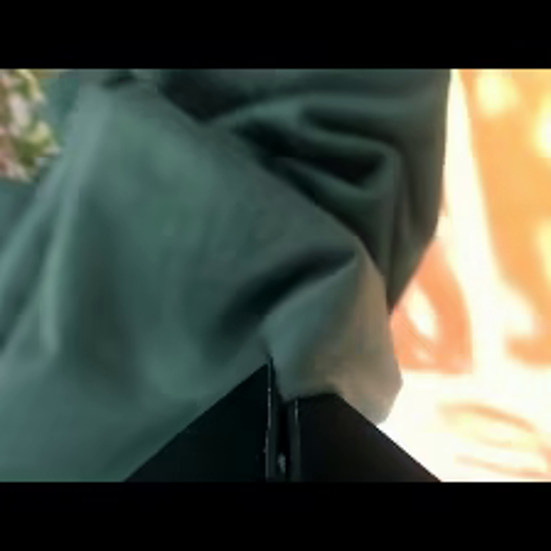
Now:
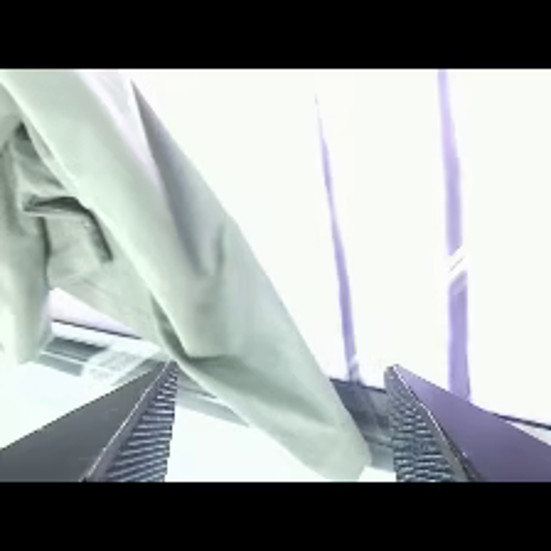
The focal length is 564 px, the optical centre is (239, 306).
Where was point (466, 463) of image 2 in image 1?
on the gripper
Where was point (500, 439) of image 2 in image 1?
on the gripper
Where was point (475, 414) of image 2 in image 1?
on the gripper
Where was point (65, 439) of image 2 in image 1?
on the gripper
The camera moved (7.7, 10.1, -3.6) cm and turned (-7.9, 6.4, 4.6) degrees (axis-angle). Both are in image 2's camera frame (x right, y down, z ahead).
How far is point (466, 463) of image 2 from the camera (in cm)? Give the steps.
In image 1: it moves with the camera, so can't triangulate
Depth by eye ≈ 12.9 cm
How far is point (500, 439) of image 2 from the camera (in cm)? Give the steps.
In image 1: it moves with the camera, so can't triangulate
Depth by eye ≈ 12.0 cm
